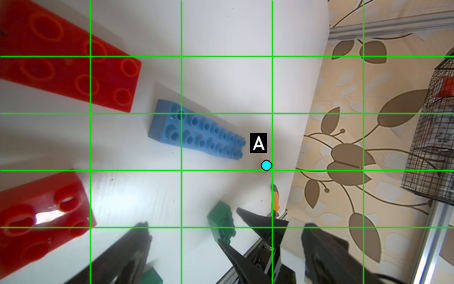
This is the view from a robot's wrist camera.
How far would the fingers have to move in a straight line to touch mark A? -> 25.2 cm
